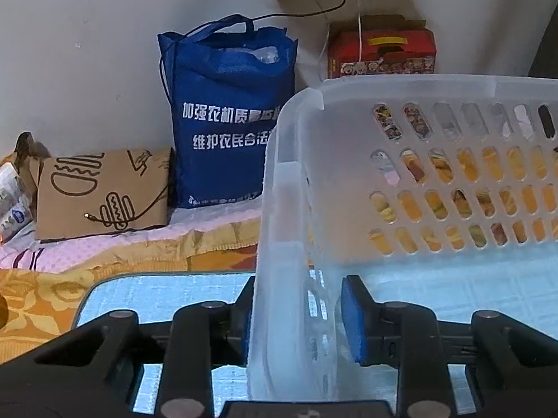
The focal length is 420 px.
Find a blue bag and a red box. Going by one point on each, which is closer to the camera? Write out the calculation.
Blue bag: at (228, 96), depth ≈ 75.7 cm
Red box: at (399, 51), depth ≈ 92.8 cm
Depths: 75.7 < 92.8
Closer: blue bag
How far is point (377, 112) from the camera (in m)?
0.217
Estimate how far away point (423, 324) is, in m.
0.092
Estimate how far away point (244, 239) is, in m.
0.755
